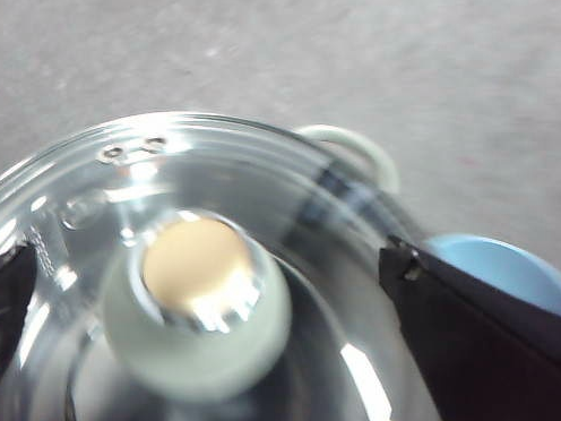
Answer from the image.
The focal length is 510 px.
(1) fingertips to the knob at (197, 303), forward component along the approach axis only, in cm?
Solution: 2.4
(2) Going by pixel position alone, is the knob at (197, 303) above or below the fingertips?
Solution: Below
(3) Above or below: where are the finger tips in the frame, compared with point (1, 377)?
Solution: Above
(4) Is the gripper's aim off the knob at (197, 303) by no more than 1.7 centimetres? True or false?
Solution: False
